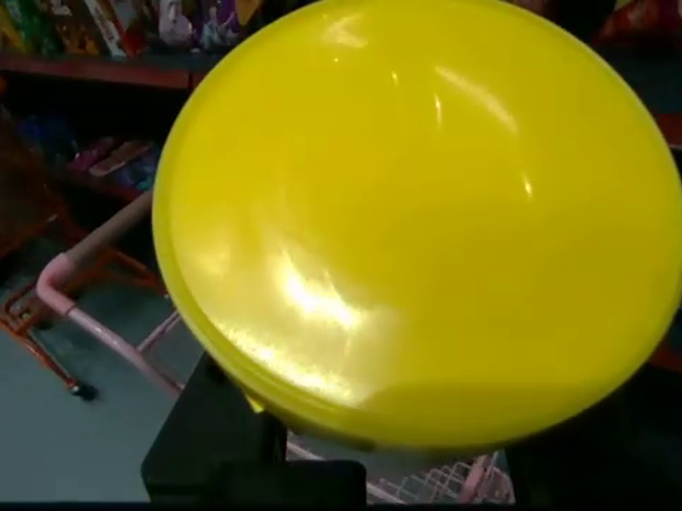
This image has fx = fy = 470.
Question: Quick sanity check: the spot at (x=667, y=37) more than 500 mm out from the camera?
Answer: yes

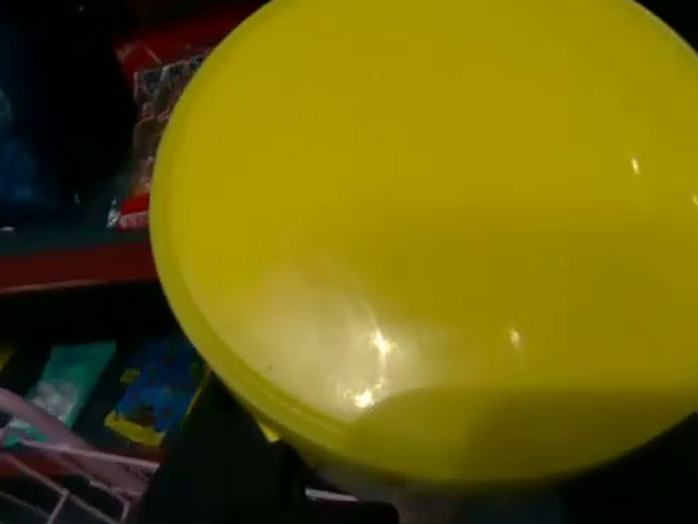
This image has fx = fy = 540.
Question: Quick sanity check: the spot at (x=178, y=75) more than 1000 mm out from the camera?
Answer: no

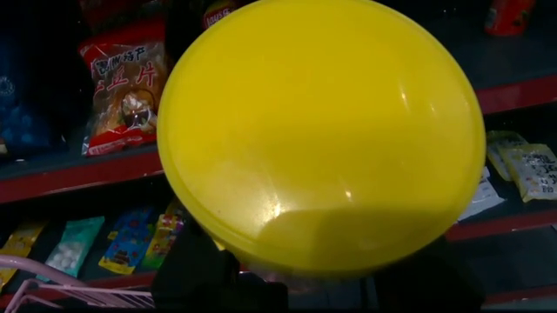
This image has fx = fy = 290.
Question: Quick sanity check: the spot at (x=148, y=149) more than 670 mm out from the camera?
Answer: no

